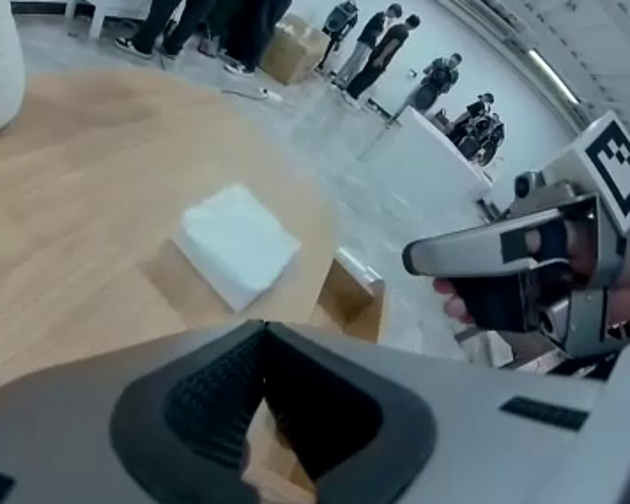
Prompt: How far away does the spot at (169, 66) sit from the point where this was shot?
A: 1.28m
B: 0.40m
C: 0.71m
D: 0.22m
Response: A

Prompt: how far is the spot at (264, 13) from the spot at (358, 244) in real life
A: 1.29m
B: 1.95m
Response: B

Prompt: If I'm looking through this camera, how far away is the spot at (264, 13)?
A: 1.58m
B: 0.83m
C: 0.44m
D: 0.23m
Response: A

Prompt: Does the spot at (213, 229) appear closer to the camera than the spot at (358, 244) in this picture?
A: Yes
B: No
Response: A

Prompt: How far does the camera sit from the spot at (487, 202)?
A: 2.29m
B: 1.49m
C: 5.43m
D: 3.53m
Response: C

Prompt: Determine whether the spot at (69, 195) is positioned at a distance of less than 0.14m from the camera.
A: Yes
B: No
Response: B

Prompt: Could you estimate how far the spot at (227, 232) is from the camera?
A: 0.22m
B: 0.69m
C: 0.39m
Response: A

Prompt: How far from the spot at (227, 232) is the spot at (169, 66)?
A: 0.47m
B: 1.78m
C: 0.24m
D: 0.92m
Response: B

